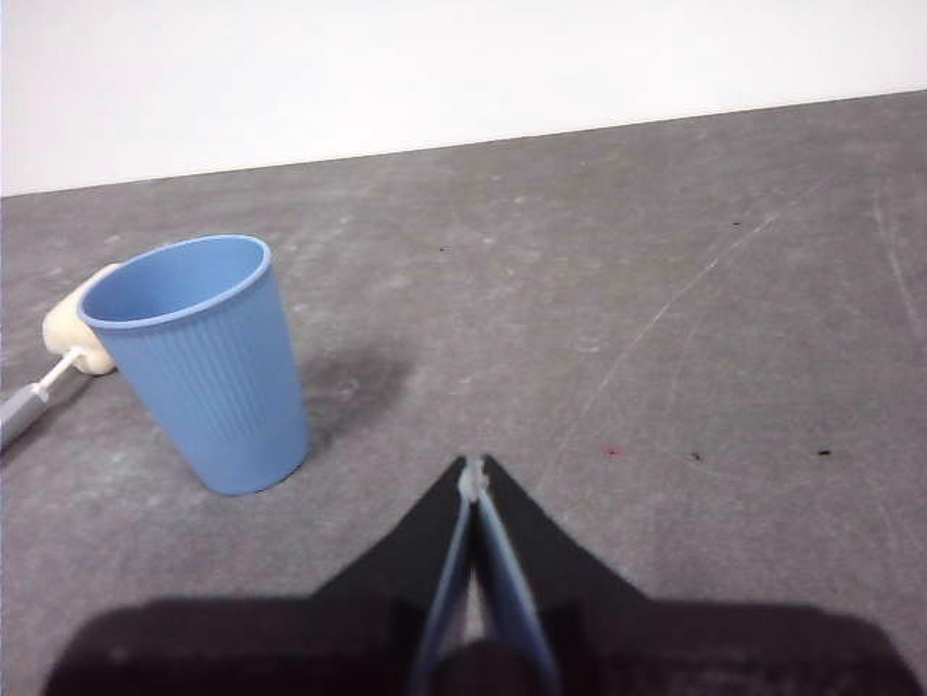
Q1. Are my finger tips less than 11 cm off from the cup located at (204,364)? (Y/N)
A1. N

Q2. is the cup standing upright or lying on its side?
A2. standing upright

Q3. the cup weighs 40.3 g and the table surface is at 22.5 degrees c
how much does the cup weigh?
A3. the cup weighs 40.3 g.

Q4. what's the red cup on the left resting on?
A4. the cup is blue, and it's on a dark grey surface

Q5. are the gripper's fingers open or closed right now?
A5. closed

